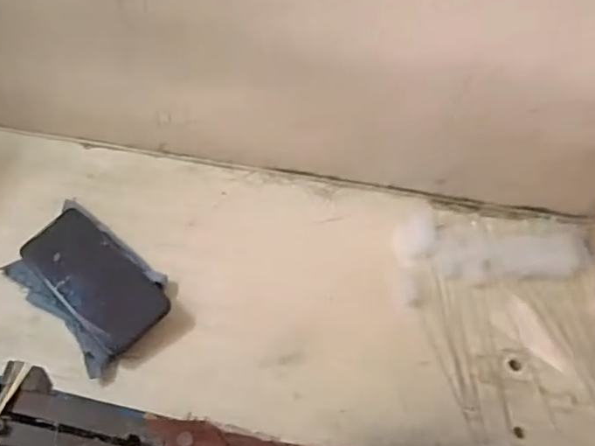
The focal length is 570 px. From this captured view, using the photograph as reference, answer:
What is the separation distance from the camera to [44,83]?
60.7 centimetres

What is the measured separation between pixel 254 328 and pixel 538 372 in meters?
0.25

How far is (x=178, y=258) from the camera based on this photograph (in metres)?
0.58

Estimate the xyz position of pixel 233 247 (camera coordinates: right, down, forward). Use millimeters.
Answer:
(-70, 26, 599)

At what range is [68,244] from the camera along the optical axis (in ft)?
1.78

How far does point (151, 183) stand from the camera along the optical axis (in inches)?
25.25

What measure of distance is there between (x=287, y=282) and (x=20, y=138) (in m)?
0.36

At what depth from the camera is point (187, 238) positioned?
1.959 ft

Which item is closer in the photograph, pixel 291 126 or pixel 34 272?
pixel 34 272

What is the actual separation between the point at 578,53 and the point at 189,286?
38.3 centimetres

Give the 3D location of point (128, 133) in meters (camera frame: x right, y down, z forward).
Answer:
(-0.201, -0.107, 0.655)

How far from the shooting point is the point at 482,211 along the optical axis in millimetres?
677

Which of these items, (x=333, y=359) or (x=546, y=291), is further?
(x=546, y=291)

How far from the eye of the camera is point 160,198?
0.63 metres

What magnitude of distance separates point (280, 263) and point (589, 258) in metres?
0.30

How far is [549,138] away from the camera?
23.82 inches

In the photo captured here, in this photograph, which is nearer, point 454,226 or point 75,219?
point 75,219

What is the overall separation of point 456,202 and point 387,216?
0.264ft

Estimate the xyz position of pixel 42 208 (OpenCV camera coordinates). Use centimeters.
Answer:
(-28.3, -1.7, 59.1)

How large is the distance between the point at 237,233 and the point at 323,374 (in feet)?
0.56

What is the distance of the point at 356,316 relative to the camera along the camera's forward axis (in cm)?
58.3
